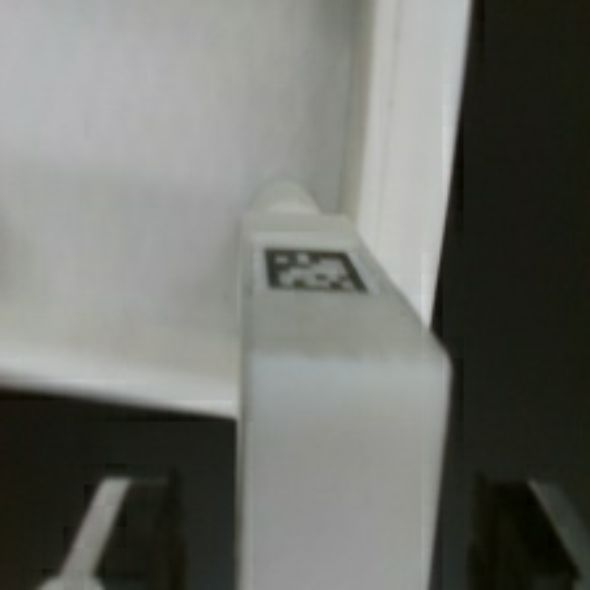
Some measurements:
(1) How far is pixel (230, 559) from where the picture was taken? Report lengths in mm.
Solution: 170 millimeters
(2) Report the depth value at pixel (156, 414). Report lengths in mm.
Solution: 156 millimeters
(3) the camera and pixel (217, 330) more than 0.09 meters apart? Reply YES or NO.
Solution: YES
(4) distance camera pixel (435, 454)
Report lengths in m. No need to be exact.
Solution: 0.06 meters
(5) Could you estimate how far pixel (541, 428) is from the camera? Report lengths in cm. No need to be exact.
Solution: 18 centimeters
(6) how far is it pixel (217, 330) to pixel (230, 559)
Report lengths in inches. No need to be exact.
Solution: 2 inches
